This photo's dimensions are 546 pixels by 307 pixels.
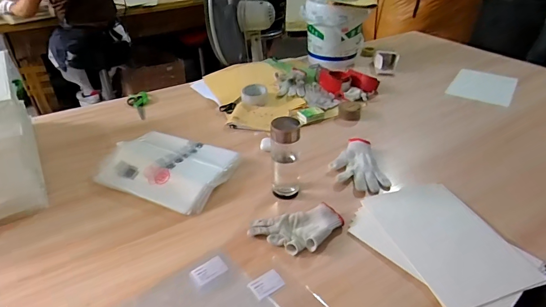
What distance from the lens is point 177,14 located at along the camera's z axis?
93.31 inches

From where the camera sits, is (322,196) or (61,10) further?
(61,10)

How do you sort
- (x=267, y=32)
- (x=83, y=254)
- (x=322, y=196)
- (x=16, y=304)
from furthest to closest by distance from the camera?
(x=267, y=32), (x=322, y=196), (x=83, y=254), (x=16, y=304)

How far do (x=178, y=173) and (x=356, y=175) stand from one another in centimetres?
43.6

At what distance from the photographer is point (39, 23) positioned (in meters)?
2.125

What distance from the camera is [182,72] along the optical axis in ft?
7.922

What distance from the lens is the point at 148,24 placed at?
2335 mm

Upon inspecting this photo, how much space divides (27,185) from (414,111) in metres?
1.263

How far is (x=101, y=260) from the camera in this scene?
71.2cm

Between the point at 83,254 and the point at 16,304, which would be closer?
the point at 16,304

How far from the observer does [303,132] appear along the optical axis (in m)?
1.050

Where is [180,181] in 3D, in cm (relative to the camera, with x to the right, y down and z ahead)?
(-22.0, 6.6, 84.6)

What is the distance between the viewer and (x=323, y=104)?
46.91 inches

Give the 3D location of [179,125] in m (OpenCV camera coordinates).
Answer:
(-0.297, -0.089, 1.131)

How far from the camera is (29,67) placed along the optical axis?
2.254 m

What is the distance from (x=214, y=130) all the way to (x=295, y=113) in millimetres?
259

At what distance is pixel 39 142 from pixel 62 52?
45.69 inches

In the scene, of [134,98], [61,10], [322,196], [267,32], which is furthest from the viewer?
[267,32]

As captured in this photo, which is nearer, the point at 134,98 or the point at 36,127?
the point at 36,127

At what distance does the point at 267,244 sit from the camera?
71.2cm

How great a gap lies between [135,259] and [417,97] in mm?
1099

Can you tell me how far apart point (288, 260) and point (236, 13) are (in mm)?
1117

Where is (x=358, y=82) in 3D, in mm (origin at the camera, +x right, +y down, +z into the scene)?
(307, -252, 1267)
